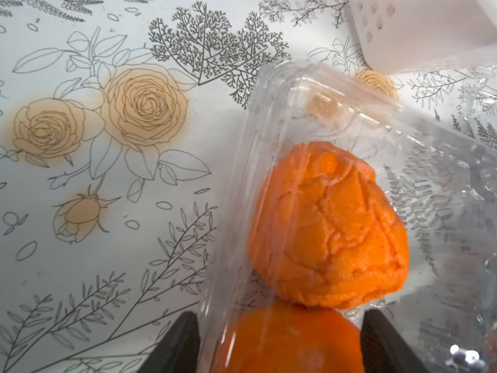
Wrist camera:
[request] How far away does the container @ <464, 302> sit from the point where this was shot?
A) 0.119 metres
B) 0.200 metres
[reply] B
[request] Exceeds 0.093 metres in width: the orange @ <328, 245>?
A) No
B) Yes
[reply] A
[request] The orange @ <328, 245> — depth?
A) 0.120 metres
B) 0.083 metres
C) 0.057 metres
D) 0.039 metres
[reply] A
